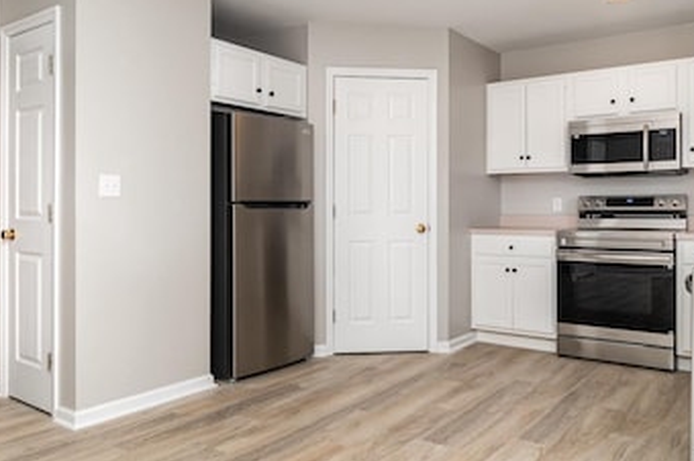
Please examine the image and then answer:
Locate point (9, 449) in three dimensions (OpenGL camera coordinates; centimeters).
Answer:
(-149, -96, -278)

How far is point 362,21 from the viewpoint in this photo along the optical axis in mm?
4309

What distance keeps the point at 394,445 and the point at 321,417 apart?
494 millimetres

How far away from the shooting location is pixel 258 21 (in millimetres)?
4322

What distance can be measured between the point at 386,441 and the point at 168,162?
6.04ft

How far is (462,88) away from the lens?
184 inches

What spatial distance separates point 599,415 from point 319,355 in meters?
1.87

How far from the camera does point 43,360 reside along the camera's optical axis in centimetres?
321

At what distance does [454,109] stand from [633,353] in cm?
205

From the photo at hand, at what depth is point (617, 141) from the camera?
442 cm

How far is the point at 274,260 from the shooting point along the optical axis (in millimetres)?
3981

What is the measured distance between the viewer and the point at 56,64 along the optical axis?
304cm

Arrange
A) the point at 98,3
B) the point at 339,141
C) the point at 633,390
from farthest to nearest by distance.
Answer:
the point at 339,141 > the point at 633,390 > the point at 98,3

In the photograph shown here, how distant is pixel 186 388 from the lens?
11.5 ft

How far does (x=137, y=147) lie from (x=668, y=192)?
3.69 metres

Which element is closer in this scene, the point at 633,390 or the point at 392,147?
the point at 633,390

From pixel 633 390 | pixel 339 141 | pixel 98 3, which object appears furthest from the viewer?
pixel 339 141

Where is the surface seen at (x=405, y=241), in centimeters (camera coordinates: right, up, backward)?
(42, -7, -454)

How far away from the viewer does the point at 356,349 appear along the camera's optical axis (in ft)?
14.8

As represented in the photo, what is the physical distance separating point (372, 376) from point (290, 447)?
1.21 m

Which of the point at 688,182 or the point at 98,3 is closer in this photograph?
the point at 98,3

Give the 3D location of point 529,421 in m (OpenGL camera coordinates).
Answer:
(0.90, -0.93, -3.16)

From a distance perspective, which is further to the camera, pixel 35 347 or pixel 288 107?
pixel 288 107
